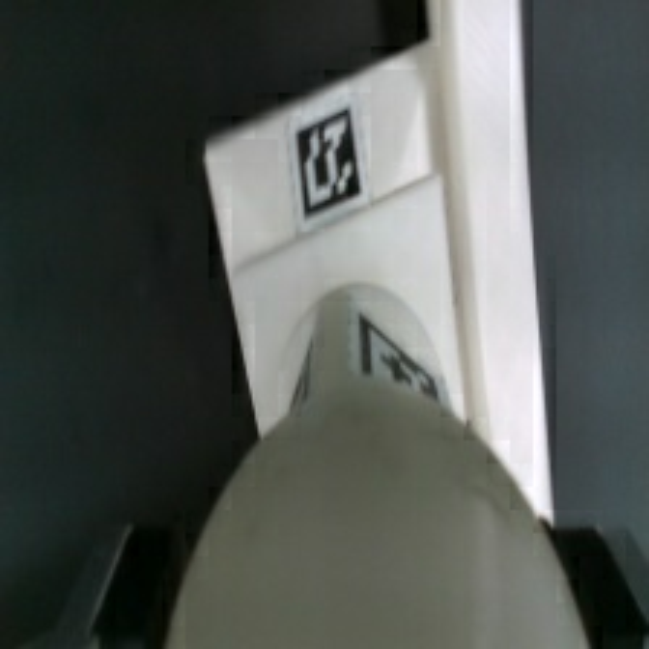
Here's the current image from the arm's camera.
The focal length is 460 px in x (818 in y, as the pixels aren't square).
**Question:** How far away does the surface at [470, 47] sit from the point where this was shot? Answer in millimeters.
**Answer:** roughly 139 mm

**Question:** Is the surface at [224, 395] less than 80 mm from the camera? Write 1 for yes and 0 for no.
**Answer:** 0

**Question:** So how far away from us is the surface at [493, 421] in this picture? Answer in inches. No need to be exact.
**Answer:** roughly 6 in

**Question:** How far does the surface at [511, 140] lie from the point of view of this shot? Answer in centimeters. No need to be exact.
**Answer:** roughly 15 cm

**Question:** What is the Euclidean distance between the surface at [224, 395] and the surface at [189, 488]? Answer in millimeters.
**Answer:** roughly 28 mm

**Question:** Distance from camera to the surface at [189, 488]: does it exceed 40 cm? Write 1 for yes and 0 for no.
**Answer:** 0

